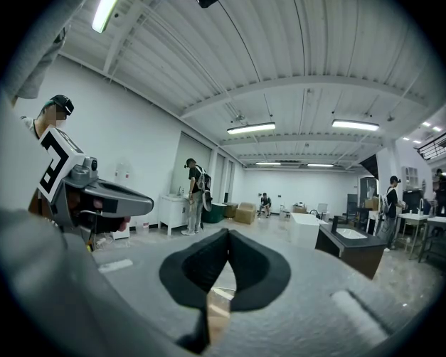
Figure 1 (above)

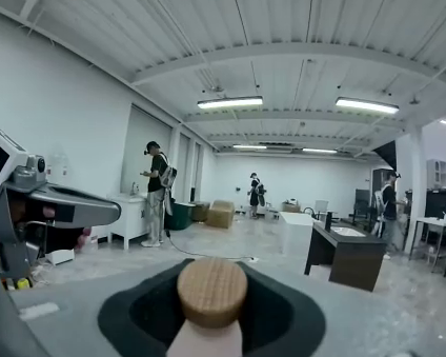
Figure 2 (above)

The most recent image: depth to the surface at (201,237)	3.35 m
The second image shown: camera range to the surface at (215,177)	6.33 m
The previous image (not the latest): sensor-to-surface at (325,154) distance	3.52 m
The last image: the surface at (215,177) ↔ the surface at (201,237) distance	3.28 m
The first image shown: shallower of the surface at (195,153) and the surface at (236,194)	the surface at (195,153)
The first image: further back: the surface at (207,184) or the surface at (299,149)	the surface at (299,149)
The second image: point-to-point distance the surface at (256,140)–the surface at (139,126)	3.81 m
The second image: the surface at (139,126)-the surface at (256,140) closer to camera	the surface at (139,126)
